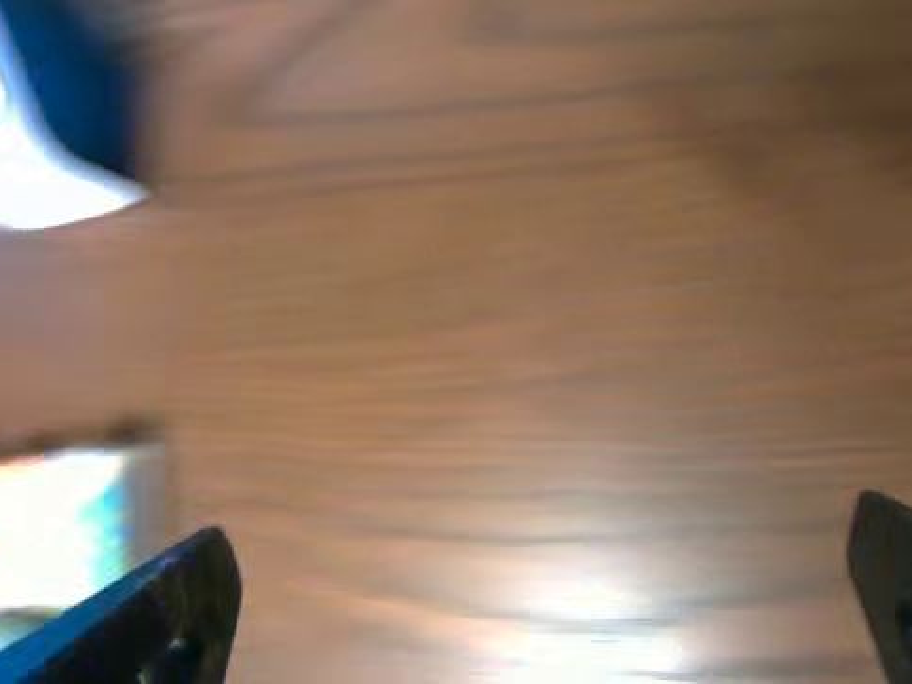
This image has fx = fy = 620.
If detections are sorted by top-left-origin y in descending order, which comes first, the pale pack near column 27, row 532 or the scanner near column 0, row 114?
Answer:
the pale pack
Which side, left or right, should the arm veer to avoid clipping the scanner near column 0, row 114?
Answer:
right
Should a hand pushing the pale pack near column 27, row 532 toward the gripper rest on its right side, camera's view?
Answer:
no
